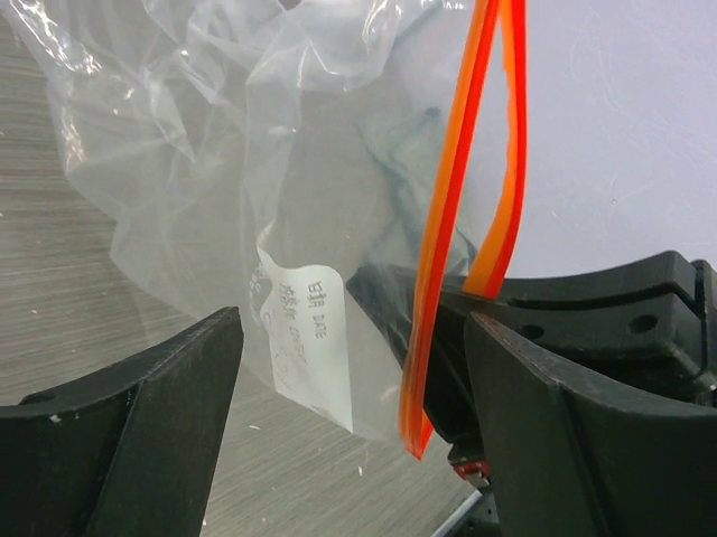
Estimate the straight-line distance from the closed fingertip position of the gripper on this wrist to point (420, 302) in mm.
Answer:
26

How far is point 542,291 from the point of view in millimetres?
159

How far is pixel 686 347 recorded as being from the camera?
0.113 metres

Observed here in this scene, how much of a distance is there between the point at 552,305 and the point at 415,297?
4.8cm

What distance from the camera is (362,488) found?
419mm

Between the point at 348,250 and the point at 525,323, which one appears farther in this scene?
the point at 348,250

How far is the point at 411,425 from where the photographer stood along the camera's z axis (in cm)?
18.8

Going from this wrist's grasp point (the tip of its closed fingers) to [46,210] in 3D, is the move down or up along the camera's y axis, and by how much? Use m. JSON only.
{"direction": "up", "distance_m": 0.060}

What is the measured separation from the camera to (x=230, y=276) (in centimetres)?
39.8

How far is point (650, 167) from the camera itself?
59.1 cm

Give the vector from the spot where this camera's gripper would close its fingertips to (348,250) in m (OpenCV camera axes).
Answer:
(-0.009, -0.041, 0.366)

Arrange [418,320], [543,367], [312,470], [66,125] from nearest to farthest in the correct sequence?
[543,367] < [418,320] < [66,125] < [312,470]

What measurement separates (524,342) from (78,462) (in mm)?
97

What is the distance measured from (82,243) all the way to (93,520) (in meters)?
0.305

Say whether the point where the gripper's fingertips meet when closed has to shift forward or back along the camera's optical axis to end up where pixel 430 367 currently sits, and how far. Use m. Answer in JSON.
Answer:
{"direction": "forward", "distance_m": 0.023}

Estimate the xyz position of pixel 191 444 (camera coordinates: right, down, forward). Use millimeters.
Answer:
(-40, 41, 103)

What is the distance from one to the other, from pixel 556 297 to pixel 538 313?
0.010 meters

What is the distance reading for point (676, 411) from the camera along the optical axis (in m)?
0.065

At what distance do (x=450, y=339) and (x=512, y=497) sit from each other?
0.070 m

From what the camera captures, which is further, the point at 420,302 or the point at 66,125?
the point at 66,125

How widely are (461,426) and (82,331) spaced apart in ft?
0.876

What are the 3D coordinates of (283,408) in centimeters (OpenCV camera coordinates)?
(-6.7, 12.3, 39.1)

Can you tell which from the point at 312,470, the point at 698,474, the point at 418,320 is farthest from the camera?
the point at 312,470

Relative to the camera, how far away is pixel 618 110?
23.88 inches

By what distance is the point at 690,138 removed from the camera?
559 millimetres

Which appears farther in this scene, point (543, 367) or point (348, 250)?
point (348, 250)

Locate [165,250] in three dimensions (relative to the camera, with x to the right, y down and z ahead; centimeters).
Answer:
(-16.1, -1.7, 36.4)
